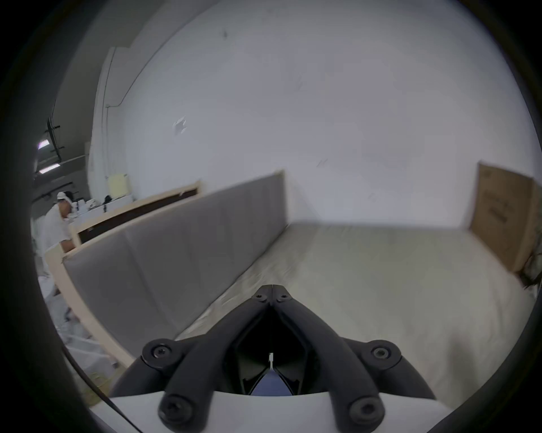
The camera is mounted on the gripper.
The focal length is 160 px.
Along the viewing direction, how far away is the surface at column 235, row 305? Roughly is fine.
48 cm

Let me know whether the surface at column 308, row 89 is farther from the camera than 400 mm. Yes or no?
Yes

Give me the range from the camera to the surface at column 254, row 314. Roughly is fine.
7 cm

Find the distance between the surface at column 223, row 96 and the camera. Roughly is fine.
105 cm

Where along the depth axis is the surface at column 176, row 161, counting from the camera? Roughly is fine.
150 cm

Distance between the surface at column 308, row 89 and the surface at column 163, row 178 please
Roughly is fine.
187 cm

